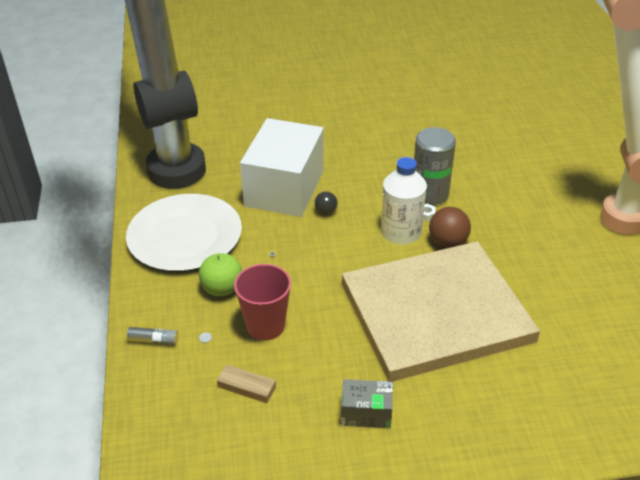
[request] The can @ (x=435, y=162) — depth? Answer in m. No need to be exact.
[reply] 1.3 m.
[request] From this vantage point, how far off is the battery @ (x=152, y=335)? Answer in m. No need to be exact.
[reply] 1.1 m.
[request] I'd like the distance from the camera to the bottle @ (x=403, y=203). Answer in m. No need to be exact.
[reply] 1.2 m.
